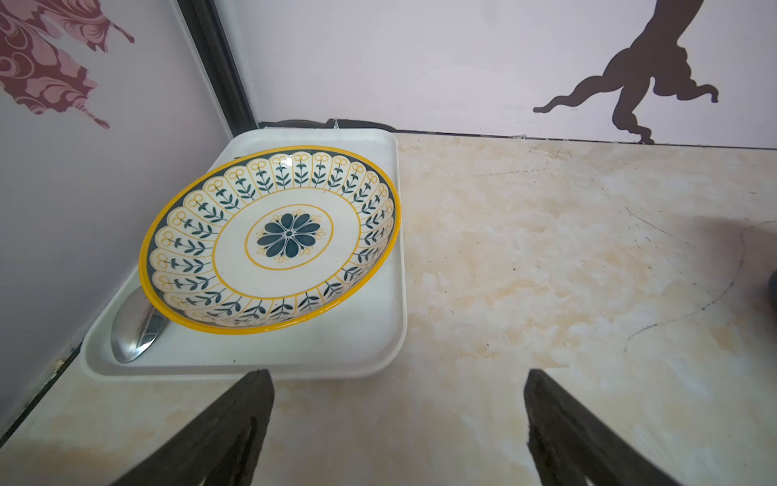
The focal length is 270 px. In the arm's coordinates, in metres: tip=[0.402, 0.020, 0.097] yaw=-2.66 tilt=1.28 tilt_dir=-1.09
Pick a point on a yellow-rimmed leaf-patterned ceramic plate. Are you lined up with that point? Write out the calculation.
Yellow-rimmed leaf-patterned ceramic plate: pixel (273, 240)
Going straight down, the gripper lands at: (390, 444)
Error right in the image ≈ -0.104 m
Error up in the image ≈ 0.136 m
Image right, in the arm's axes = (cos(yaw), sin(yaw)) = (cos(-2.66), sin(-2.66)) = (-0.886, -0.463)
Image up, in the arm's axes = (-sin(yaw), cos(yaw)) = (0.463, -0.886)
Move = error right · image right + error up · image up = -0.104 · (-0.886, -0.463) + 0.136 · (0.463, -0.886) = (0.155, -0.072) m
Goal = tip + move = (0.402, 0.020) + (0.155, -0.072) = (0.557, -0.052) m
Length of the move = √(0.155² + (-0.072)²) = 0.171 m
Lined up (within 0.02 m)? 0.171 ≥ 0.02, so no
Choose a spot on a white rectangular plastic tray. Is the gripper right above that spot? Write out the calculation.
White rectangular plastic tray: pixel (397, 269)
Going straight down, the gripper lands at: (390, 444)
Error right in the image ≈ 0.006 m
Error up in the image ≈ 0.112 m
Image right, in the arm's axes = (cos(yaw), sin(yaw)) = (cos(-2.66), sin(-2.66)) = (-0.886, -0.463)
Image up, in the arm's axes = (-sin(yaw), cos(yaw)) = (0.463, -0.886)
Move = error right · image right + error up · image up = 0.006 · (-0.886, -0.463) + 0.112 · (0.463, -0.886) = (0.047, -0.102) m
Goal = tip + move = (0.402, 0.020) + (0.047, -0.102) = (0.449, -0.082) m
Length of the move = √(0.047² + (-0.102)²) = 0.112 m
Lined up (within 0.02 m)? 0.112 ≥ 0.02, so no
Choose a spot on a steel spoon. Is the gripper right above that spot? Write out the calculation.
Steel spoon: pixel (134, 332)
Going straight down, the gripper lands at: (390, 444)
Error right in the image ≈ -0.175 m
Error up in the image ≈ 0.055 m
Image right, in the arm's axes = (cos(yaw), sin(yaw)) = (cos(-2.66), sin(-2.66)) = (-0.886, -0.463)
Image up, in the arm's axes = (-sin(yaw), cos(yaw)) = (0.463, -0.886)
Move = error right · image right + error up · image up = -0.175 · (-0.886, -0.463) + 0.055 · (0.463, -0.886) = (0.181, 0.032) m
Goal = tip + move = (0.402, 0.020) + (0.181, 0.032) = (0.583, 0.052) m
Length of the move = √(0.181² + 0.032²) = 0.184 m
Lined up (within 0.02 m)? 0.184 ≥ 0.02, so no
